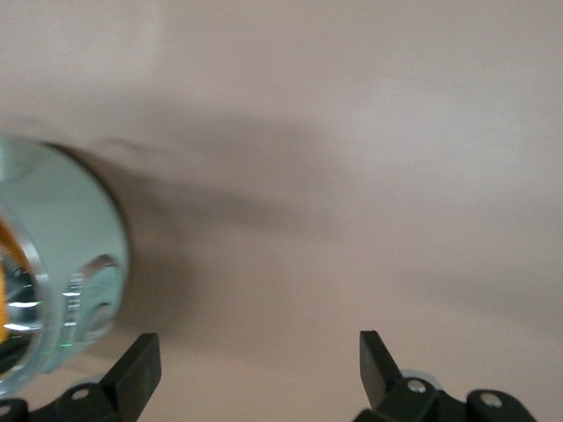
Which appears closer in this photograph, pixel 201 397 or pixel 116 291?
pixel 116 291

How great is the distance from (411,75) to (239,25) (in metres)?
0.174

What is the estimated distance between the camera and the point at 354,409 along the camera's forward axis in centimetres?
41.8

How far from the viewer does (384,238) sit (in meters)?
0.364

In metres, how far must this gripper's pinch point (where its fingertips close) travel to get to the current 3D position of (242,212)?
0.223

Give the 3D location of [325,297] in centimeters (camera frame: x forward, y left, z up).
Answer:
(38.8, -4.8, -9.7)

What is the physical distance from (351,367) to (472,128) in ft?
0.970

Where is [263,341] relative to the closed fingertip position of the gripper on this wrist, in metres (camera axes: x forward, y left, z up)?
(0.246, 0.014, -0.096)

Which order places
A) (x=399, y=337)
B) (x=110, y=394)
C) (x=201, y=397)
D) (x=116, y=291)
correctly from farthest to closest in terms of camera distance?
(x=201, y=397)
(x=399, y=337)
(x=116, y=291)
(x=110, y=394)

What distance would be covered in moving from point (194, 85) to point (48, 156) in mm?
163

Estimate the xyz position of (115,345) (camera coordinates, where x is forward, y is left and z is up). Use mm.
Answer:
(436, 217, -171)

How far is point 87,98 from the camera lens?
36.5 centimetres

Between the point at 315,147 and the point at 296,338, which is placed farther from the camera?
the point at 296,338

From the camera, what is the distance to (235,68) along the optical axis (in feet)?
1.119

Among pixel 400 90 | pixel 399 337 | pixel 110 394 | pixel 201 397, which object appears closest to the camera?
pixel 110 394

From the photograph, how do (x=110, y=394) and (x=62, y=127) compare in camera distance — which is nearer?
(x=110, y=394)

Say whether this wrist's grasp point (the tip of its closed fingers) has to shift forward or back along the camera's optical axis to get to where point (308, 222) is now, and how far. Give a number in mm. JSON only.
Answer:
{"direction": "forward", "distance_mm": 206}

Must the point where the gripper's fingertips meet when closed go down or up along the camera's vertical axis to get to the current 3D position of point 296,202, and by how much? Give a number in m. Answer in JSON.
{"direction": "up", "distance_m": 0.070}

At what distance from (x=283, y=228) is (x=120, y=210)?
0.623 feet

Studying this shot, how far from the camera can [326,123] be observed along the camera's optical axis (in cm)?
34.3

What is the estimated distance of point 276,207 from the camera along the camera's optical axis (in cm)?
37.0

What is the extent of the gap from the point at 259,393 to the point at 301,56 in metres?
0.396

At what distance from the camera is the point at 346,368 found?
1.333 ft

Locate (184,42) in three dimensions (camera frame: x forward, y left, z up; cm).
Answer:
(34.1, 10.0, 17.1)

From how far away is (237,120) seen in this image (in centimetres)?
35.3

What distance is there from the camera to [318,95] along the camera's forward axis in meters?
0.338

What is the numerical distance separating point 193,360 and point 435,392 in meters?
0.387
